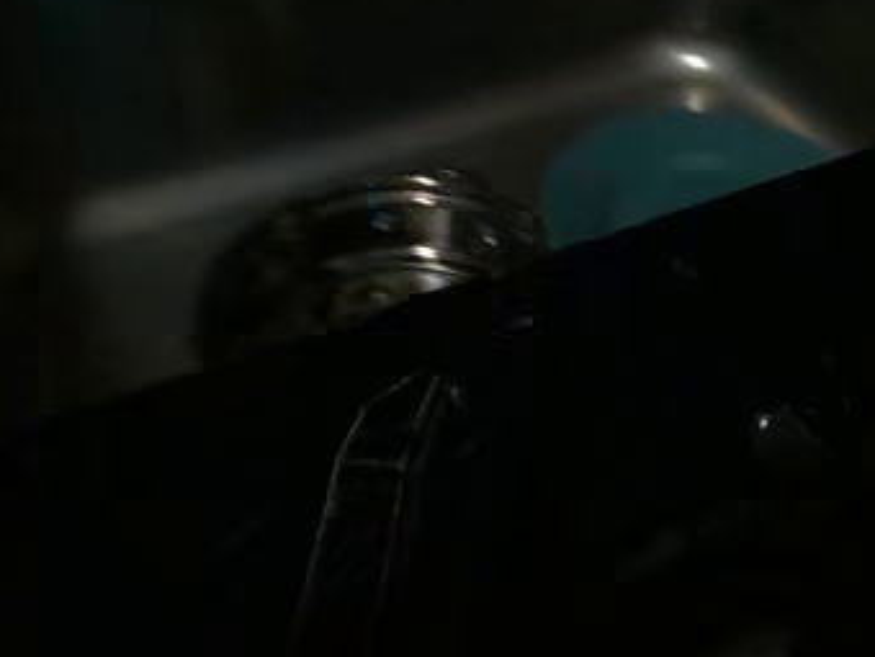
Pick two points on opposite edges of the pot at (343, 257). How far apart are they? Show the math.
Real size ≈ 15.1 cm
Edge pixels: (199, 299), (521, 207)
Apparent size = √((521 - 199)² + (299 - 207)²) = 335 px
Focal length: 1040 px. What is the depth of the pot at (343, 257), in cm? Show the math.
Distance from the camera = focal length · real size / apparent size = 1040 · 15.1 / 335 = 46.9 cm
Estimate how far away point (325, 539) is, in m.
0.104
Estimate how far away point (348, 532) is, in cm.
10.4
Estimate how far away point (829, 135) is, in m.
0.583
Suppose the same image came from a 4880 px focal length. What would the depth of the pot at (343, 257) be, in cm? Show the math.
Distance from the camera = focal length · real size / apparent size = 4880 · 15.1 / 335 = 220.0 cm
